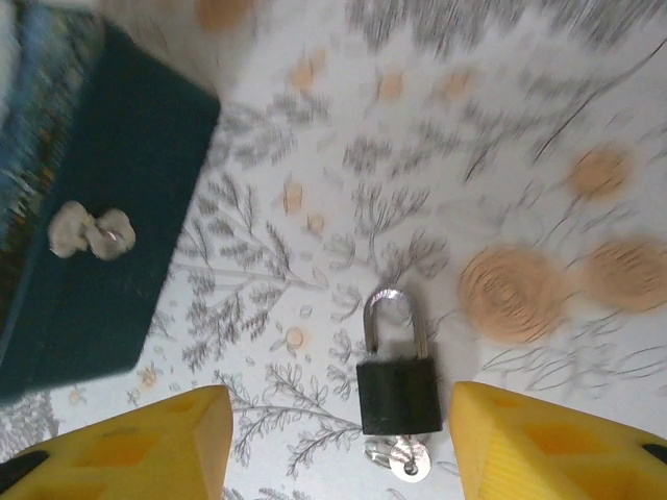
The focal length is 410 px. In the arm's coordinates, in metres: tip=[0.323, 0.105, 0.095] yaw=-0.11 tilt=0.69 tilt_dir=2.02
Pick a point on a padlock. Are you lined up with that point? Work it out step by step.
Padlock: pixel (396, 380)
Where the gripper would land if it went straight down: (415, 361)
Error right in the picture: about -0.007 m
Error up in the picture: about -0.008 m
Picture right, in the arm's axes = (cos(yaw), sin(yaw)) = (cos(-0.11), sin(-0.11)) = (0.994, -0.110)
Picture up, in the arm's axes = (-sin(yaw), cos(yaw)) = (0.110, 0.994)
Move = error right * picture right + error up * picture up = -0.007 * (0.994, -0.110) + (-0.008) * (0.110, 0.994) = (-0.008, -0.007) m
Target = tip + move = (0.323, 0.105) + (-0.008, -0.007) = (0.315, 0.098) m
Length of the move = sqrt((-0.008)^2 + (-0.007)^2) = 0.011 m
Lined up (within 0.02 m)? 0.011 < 0.02, so yes
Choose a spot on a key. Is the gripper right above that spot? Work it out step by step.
Key: pixel (401, 460)
Where the gripper would land if it went straight down: (415, 361)
Error right in the picture: about -0.010 m
Error up in the picture: about -0.042 m
Picture right, in the arm's axes = (cos(yaw), sin(yaw)) = (cos(-0.11), sin(-0.11)) = (0.994, -0.110)
Picture up, in the arm's axes = (-sin(yaw), cos(yaw)) = (0.110, 0.994)
Move = error right * picture right + error up * picture up = -0.010 * (0.994, -0.110) + (-0.042) * (0.110, 0.994) = (-0.015, -0.041) m
Target = tip + move = (0.323, 0.105) + (-0.015, -0.041) = (0.308, 0.064) m
Length of the move = sqrt((-0.015)^2 + (-0.041)^2) = 0.044 m
Lined up (within 0.02 m)? 0.044 >= 0.02, so no
